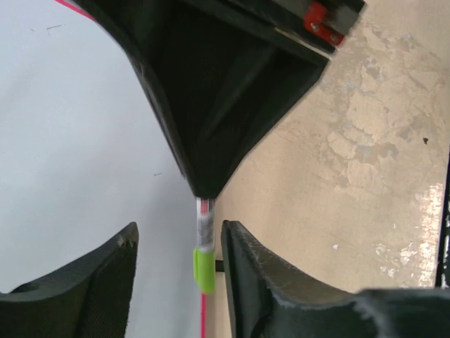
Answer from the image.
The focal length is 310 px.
Does the hand's line of travel pass the green marker at a distance of 2 centimeters or less? (yes/no) -> No
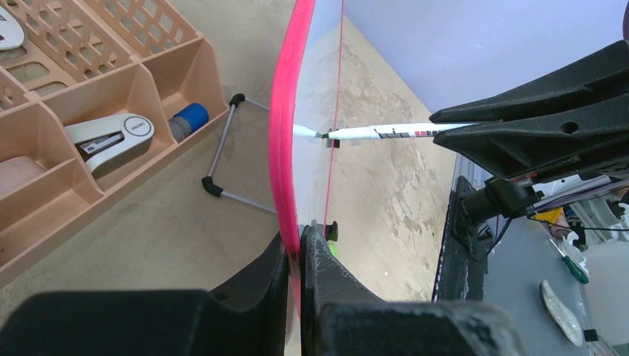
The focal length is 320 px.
Does the hand's line of travel pass the marker @ (398, 130) at a distance of 5 centimeters or less? (yes/no) -> No
